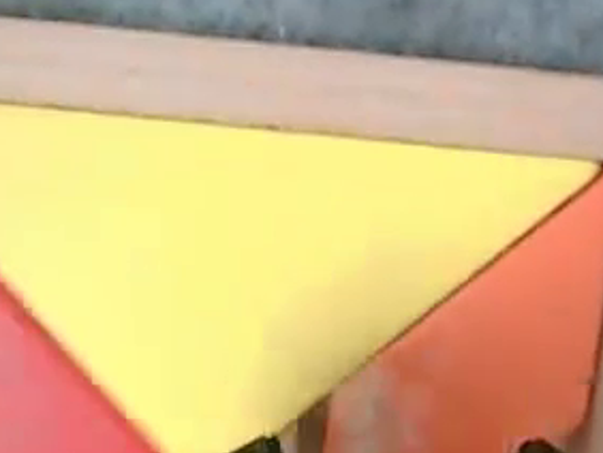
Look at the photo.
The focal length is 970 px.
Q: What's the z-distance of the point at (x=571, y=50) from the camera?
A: 141 mm
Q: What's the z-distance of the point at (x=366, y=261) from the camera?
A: 138 mm
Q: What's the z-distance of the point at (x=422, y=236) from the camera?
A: 138 mm
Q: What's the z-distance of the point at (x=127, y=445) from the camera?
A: 141 mm
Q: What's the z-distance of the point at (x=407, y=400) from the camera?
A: 140 mm
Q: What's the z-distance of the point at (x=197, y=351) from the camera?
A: 139 mm
